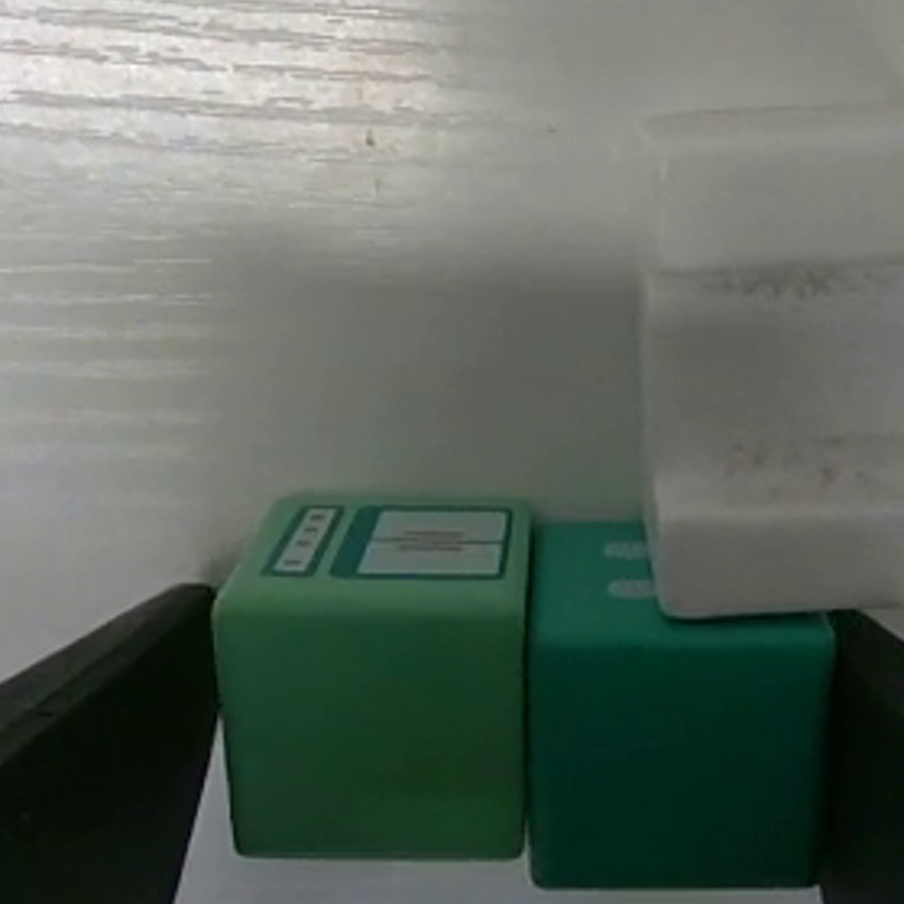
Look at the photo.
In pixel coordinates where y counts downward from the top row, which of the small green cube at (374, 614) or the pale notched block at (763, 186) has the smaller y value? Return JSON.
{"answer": "the pale notched block"}
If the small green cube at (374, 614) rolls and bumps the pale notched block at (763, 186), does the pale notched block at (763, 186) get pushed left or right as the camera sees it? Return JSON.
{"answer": "right"}
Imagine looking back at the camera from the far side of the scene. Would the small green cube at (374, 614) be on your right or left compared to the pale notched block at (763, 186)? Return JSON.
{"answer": "right"}
